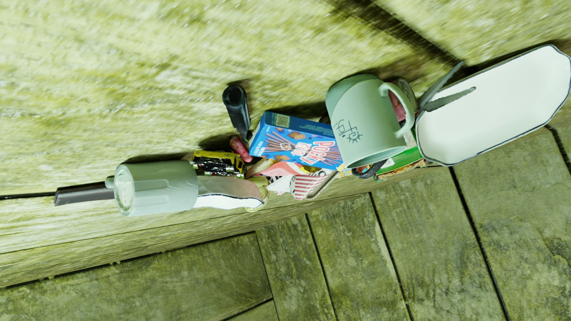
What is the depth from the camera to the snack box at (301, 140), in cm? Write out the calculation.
Edge pixels: (248, 143), (342, 160)
Actual span across the line of sight ≈ 14.2 cm
Apparent span = √((342 - 248)² + (160 - 143)²) = 96 px
Focal length ≈ 410 px
Distance from the camera = focal length × actual span / apparent span = 410 × 14.2 / 96 = 60.6 cm
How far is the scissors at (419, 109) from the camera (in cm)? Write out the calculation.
Edge pixels: (458, 62), (389, 176)
Actual span across the line of sight ≈ 20.4 cm
Apparent span = √((458 - 389)² + (176 - 62)²) = 133 px
Distance from the camera = focal length × actual span / apparent span = 410 × 20.4 / 133 = 62.9 cm
